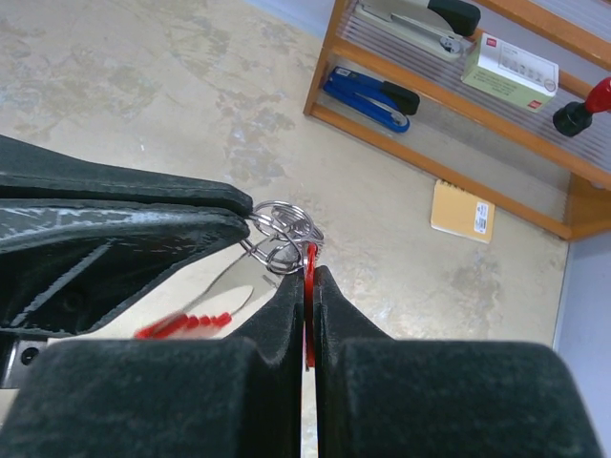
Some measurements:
1. Which direction, right or left, would you tug the yellow notepad seen at (x=461, y=214) to get it farther from the middle of the image?
right
2. Rejecting the object shown higher in the frame, which of the yellow notepad seen at (x=461, y=214) or the blue stapler seen at (x=383, y=100) would be chosen?
the yellow notepad
